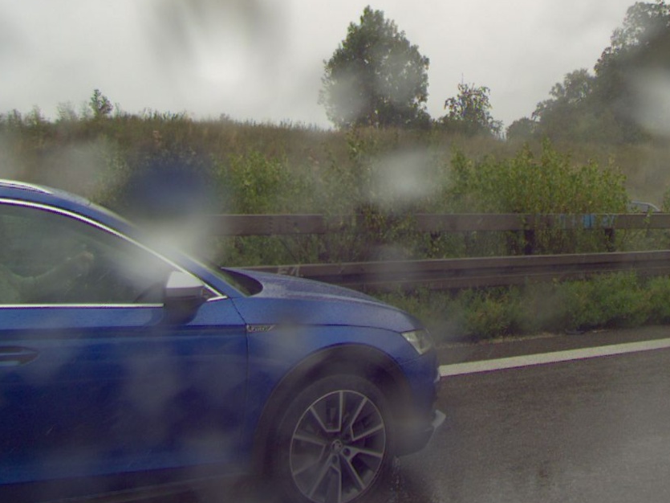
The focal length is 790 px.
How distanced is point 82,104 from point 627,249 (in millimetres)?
32566

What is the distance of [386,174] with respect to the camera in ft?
26.3

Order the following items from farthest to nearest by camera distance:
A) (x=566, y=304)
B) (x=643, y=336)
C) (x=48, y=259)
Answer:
(x=566, y=304)
(x=643, y=336)
(x=48, y=259)

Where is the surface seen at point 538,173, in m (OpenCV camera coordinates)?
(2.44, -0.89, 9.32)

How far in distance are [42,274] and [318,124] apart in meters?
40.8

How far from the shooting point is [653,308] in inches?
355

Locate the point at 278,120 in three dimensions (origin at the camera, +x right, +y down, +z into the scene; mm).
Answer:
(-3011, -6887, 42717)

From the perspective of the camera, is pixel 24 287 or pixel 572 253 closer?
pixel 24 287

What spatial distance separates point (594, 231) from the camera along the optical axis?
10.1m

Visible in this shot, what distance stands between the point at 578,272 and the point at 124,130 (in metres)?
31.0

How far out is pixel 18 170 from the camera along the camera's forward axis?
30.9 meters

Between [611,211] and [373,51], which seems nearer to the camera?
[611,211]

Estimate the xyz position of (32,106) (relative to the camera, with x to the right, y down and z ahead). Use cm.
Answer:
(-1378, -639, 3615)

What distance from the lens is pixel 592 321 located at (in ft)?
28.6

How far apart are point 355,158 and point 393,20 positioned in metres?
55.9

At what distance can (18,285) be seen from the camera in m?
3.06

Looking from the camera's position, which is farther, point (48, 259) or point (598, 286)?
point (598, 286)

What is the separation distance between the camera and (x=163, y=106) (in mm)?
39280

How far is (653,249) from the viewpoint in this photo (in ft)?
31.5

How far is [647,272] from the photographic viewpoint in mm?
9432

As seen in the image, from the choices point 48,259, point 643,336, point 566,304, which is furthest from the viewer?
point 566,304

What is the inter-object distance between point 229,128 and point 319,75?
26629 millimetres

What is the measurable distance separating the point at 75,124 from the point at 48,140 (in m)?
1.54
